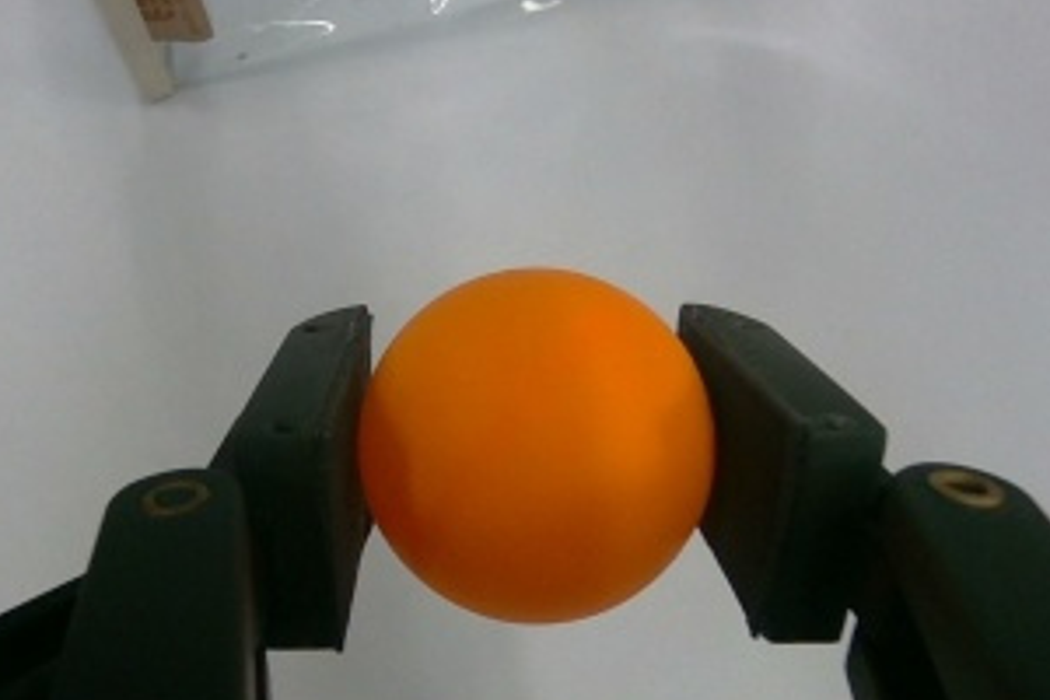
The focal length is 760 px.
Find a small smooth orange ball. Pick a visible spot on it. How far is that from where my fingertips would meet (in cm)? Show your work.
Where the fingertips would meet: pixel (531, 428), depth ~ 11.2 cm
Small smooth orange ball: pixel (537, 428), depth ~ 8.4 cm
Ahead = object depth - fingertip depth = 8.4 - 11.2 = -2.8 cm
Right of the fingertips ~ -0.2 cm
Down from the fingertips ~ -0.2 cm
Straight-line distance = sqrt(ahead**2 + right**2 + down**2) = sqrt((-2.8)**2 + (-0.2)**2 + (-0.2)**2) = 2.8 cm
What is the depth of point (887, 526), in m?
0.073
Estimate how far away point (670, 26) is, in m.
0.252
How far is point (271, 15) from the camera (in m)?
0.253
